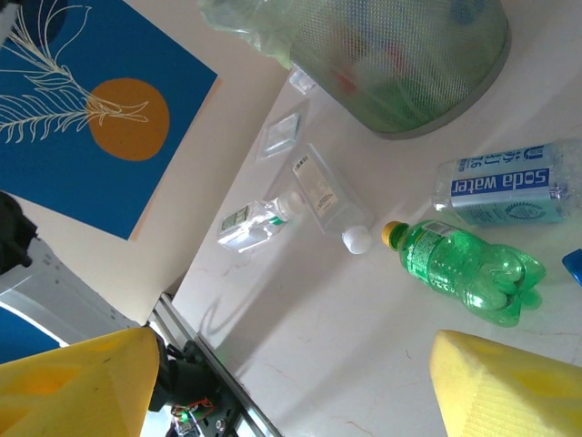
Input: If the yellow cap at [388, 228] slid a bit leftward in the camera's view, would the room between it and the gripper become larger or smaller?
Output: Smaller.
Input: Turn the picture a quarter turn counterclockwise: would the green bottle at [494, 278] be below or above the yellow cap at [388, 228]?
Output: Above.
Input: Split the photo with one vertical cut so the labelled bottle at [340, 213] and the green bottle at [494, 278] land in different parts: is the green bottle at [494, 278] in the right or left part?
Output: Right.
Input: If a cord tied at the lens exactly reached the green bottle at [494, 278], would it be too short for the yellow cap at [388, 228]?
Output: Yes.
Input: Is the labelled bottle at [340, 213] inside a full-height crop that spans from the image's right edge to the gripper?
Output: Yes.
